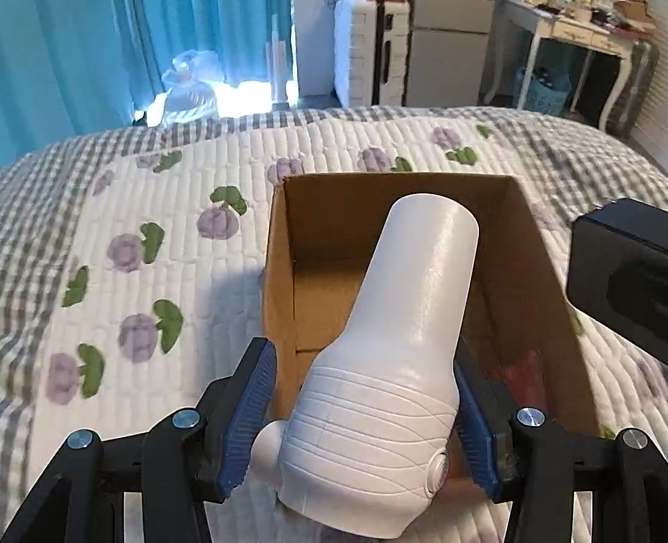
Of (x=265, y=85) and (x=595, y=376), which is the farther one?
(x=265, y=85)

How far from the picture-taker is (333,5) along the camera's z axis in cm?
155.2

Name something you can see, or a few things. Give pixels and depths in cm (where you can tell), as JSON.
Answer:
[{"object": "charger", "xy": [645, 260]}, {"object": "white quilt", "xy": [157, 260], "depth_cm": 34.2}, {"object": "small fridge", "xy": [450, 35], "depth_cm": 142.3}, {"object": "white suitcase", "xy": [371, 53], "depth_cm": 146.0}, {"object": "open cardboard box", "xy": [542, 273], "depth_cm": 23.5}, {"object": "dressing table", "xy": [572, 28], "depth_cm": 126.7}]

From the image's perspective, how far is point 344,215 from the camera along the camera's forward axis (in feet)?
0.977

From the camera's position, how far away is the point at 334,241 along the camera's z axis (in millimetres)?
325

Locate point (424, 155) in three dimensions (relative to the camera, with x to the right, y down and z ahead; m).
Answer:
(0.109, -0.139, 0.429)

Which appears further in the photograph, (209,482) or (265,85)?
(265,85)

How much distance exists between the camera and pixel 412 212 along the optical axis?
12.1cm

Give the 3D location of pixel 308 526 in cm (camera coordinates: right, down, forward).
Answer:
(-2.2, 19.3, 23.7)

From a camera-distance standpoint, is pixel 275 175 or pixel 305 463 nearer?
pixel 305 463

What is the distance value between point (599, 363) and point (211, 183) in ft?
1.448

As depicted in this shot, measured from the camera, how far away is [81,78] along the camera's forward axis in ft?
3.801

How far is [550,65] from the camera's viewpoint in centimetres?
169.1

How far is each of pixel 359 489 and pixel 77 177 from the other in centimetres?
49.1

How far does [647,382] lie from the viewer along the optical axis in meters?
0.241

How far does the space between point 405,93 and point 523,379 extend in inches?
67.60

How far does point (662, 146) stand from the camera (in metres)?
1.537

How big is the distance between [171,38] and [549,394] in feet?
7.274
